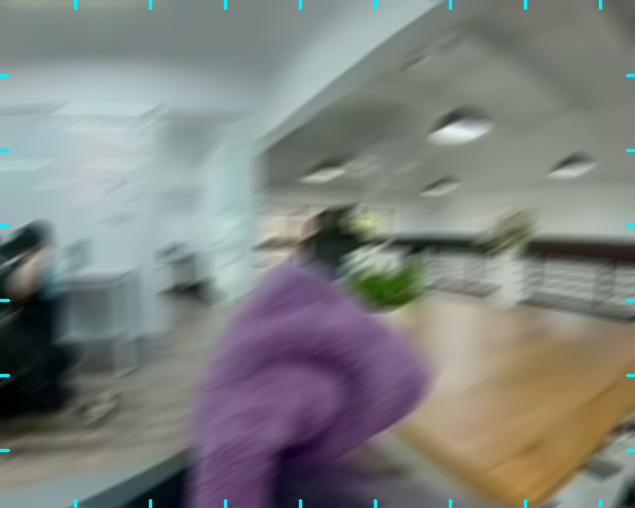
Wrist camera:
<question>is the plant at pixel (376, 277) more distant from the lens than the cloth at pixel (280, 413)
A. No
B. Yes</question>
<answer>B.</answer>
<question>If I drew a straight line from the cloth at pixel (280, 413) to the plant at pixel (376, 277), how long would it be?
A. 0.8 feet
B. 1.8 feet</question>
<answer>B.</answer>
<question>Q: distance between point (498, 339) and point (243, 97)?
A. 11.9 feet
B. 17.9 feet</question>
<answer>A.</answer>
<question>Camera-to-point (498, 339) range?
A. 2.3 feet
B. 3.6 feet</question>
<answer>A.</answer>
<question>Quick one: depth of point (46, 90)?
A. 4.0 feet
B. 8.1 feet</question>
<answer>B.</answer>
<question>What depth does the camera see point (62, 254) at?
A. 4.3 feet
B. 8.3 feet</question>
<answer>B.</answer>
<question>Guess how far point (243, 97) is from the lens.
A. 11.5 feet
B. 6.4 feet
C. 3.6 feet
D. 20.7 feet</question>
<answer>A.</answer>
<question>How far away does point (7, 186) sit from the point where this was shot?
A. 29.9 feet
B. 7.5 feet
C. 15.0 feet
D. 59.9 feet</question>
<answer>B.</answer>
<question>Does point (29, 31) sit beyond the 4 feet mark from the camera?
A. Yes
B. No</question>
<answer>A.</answer>
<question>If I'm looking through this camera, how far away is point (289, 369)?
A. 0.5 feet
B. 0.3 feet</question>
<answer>B.</answer>
